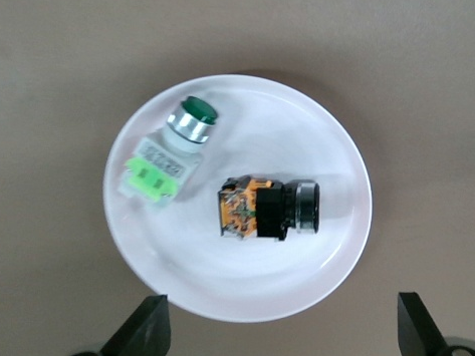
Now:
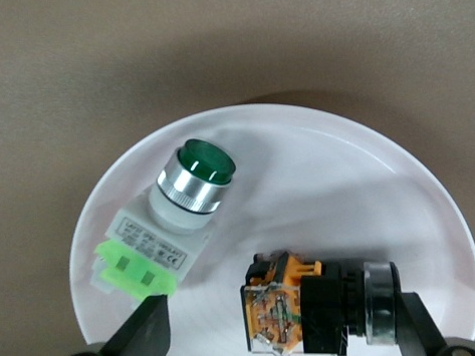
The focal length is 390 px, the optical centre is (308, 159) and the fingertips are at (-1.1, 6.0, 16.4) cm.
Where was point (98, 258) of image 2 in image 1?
[126, 170]
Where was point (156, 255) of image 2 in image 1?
[165, 167]
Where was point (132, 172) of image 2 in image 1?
[150, 117]
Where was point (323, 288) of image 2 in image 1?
[271, 194]
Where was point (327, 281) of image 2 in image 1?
[273, 190]
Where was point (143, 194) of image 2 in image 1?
[157, 130]
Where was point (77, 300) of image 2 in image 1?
[109, 201]
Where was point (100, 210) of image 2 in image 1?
[128, 140]
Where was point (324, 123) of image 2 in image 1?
[279, 91]
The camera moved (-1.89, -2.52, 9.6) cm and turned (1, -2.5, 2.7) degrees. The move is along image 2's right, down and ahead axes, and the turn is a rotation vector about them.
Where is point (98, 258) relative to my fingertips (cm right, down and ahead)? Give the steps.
Match in image 1: (126, 170)
Lens distortion: small
Without the rotation = (126, 170) rotated by (-1, 2.5, -2.7) degrees = (147, 185)
Disparity in y = 185 − 258 = -73 px
Pixels from centre = 185 − 159 = 26 px
Depth = (focal length × move down − pixels from centre × move ahead) ÷ disparity = (390 × (-2.52) − 26 × 9.6) ÷ (-73) = (-982.8 − 249.6) ÷ (-73) = -1232.4 ÷ (-73) = 16.9 cm
Right of the camera = (x − centre x) × depth ÷ focal length = (98 − 308) × 16.9 ÷ 390 = -9.1 cm
Down from the camera = (y − centre y) × depth ÷ focal length = (258 − 159) × 16.9 ÷ 390 = 4.3 cm
From the fingertips = (right, down, depth) − fingertips = (-9.1, 4.3, 16.9) − (-1.1, 6.0, 16.4) = (-8.0, -1.7, 0.5) cm
Between the fingers? no
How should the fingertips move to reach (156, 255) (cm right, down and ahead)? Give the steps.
Match in image 1: (165, 167)
Lens distortion: small
Without the rotation = (165, 167) rotated by (-1, 2.5, -2.7) degrees = (185, 180)
Disparity in y = 180 − 255 = -75 px
Pixels from centre = 180 − 159 = 21 px
Depth = (focal length × move down − pixels from centre × move ahead) ÷ disparity = (390 × (-2.52) − 21 × 9.6) ÷ (-75) = (-982.8 − 201.6) ÷ (-75) = -1184.4 ÷ (-75) = 15.8 cm
Right of the camera = (x − centre x) × depth ÷ focal length = (156 − 308) × 15.8 ÷ 390 = -6.2 cm
Down from the camera = (y − centre y) × depth ÷ focal length = (255 − 159) × 15.8 ÷ 390 = 3.9 cm
From the fingertips = (right, down, depth) − fingertips = (-6.2, 3.9, 15.8) − (-1.1, 6.0, 16.4) = (-5.1, -2.1, -0.6) cm
Between the fingers? no
